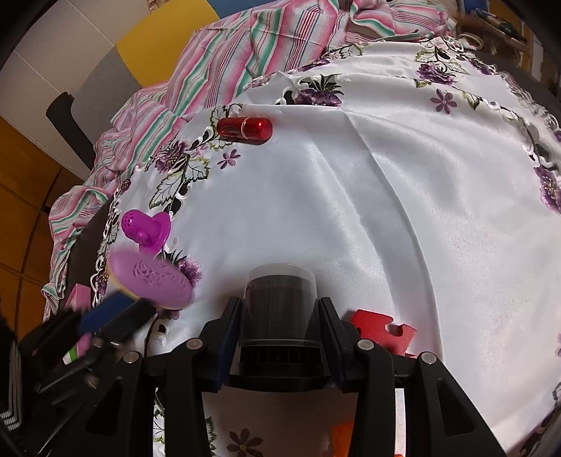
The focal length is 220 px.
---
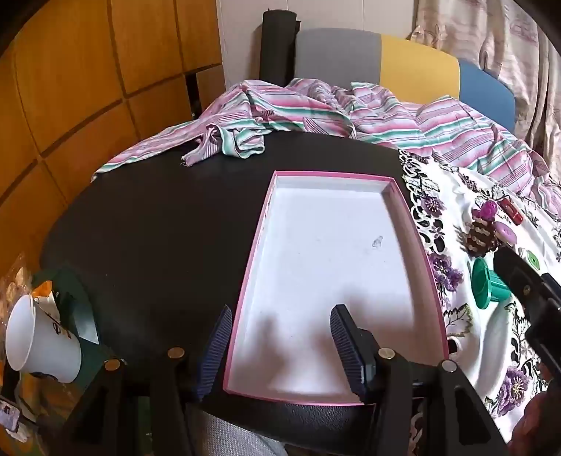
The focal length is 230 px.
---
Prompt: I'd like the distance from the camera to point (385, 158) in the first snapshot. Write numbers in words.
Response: fifteen centimetres

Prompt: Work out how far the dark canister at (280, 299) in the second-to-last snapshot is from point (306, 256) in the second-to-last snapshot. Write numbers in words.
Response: five centimetres

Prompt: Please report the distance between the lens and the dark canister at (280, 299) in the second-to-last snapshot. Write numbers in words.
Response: ten centimetres

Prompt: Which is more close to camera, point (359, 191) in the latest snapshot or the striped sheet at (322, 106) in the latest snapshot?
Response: point (359, 191) in the latest snapshot

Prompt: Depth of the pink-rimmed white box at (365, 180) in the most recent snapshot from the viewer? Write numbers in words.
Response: thirty-two centimetres

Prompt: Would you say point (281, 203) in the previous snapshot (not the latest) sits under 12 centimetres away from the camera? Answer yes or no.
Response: no

